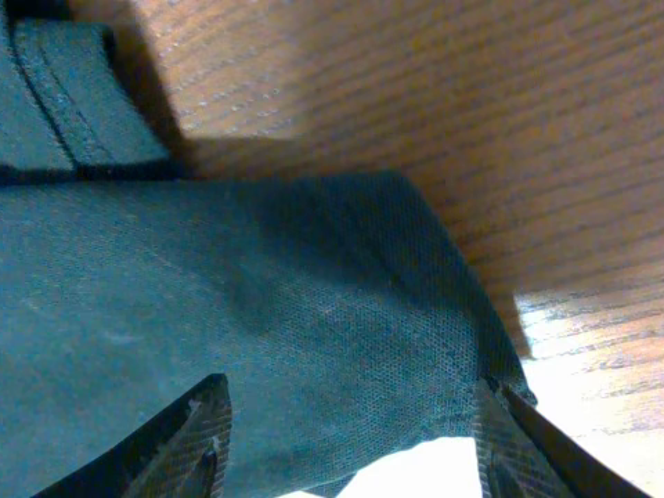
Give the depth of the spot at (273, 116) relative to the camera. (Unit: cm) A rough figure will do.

11 cm

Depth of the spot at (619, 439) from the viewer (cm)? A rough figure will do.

12 cm

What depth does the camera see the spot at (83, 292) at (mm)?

126 mm

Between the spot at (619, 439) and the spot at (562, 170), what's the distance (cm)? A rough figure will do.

8 cm

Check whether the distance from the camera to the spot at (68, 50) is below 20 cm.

yep

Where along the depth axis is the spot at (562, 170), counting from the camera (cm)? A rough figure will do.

10 cm

